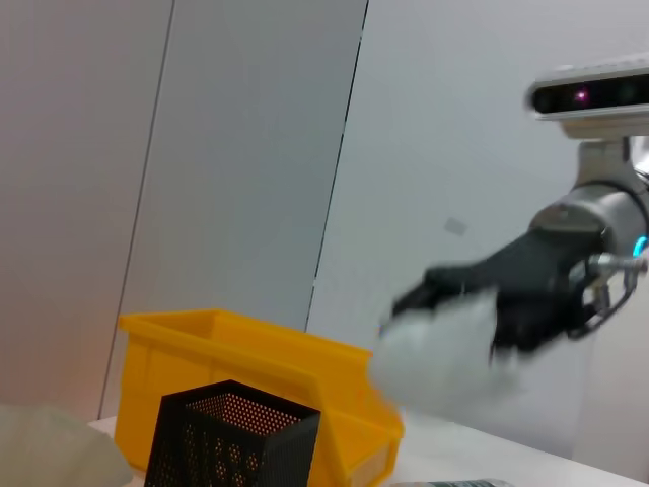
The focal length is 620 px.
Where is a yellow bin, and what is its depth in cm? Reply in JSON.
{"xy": [265, 380], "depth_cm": 44.9}
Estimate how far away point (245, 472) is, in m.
0.32
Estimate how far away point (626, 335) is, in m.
1.75
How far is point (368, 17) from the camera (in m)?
0.96
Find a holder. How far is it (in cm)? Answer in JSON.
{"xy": [228, 435], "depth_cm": 32.6}
